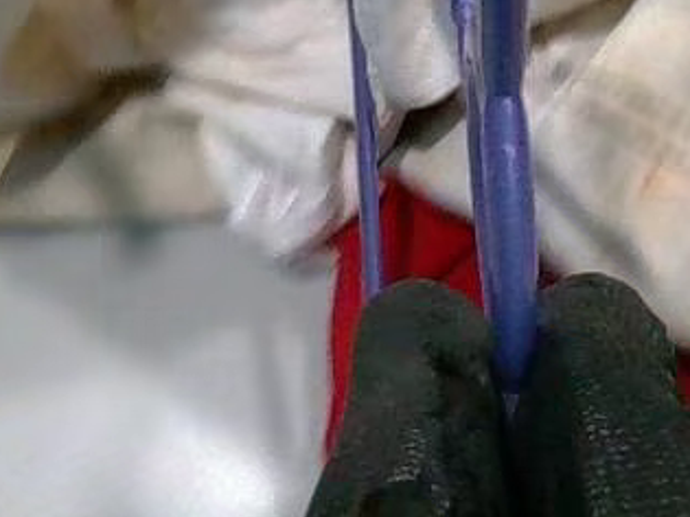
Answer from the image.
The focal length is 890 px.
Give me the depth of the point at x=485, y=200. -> 3.4 inches
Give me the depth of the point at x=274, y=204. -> 9.1 inches
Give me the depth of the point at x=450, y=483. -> 2.4 inches
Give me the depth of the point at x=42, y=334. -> 10.2 inches
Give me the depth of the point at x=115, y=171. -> 10.8 inches
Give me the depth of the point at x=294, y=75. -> 8.8 inches
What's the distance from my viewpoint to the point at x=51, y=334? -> 10.1 inches
